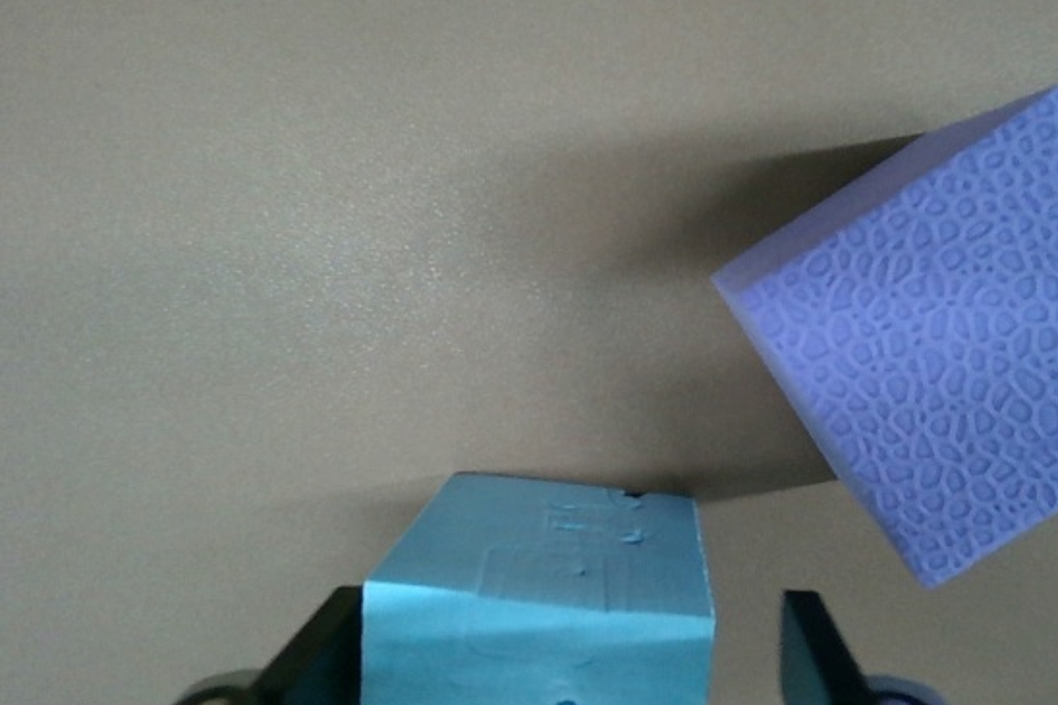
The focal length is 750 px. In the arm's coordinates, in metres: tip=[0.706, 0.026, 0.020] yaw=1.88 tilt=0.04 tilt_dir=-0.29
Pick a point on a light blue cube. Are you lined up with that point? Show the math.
Light blue cube: at (541, 657)
Where the gripper would land: (576, 636)
Error right in the picture ≈ -0.003 m
Error up in the picture ≈ 0.014 m (measured parallel to the ground, though from here the point appears below the landing spot)
Picture right, in the arm's axes = (cos(yaw), sin(yaw)) = (cos(1.88), sin(1.88)) = (-0.304, 0.953)
Picture up, in the arm's axes = (-sin(yaw), cos(yaw)) = (-0.953, -0.304)
Move = error right × picture right + error up × picture up = -0.003 × (-0.304, 0.953) + 0.014 × (-0.953, -0.304) = (-0.012, -0.007) m
Target = tip + move = (0.706, 0.026) + (-0.012, -0.007) = (0.694, 0.019) m
Length of the move = √((-0.012)² + (-0.007)²) = 0.014 m
Lined up (within 0.02 m)? 0.014 < 0.02, so yes
